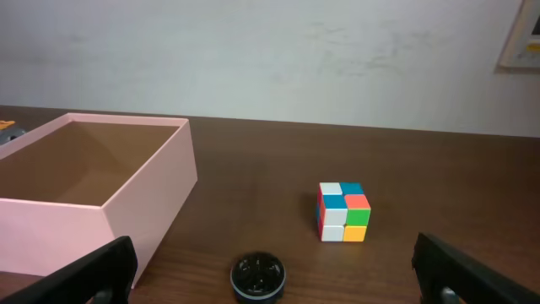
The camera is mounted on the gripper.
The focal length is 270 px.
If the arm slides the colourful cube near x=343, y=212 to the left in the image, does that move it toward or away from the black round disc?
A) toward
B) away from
A) toward
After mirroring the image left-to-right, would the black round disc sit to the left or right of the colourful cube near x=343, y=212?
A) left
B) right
B) right
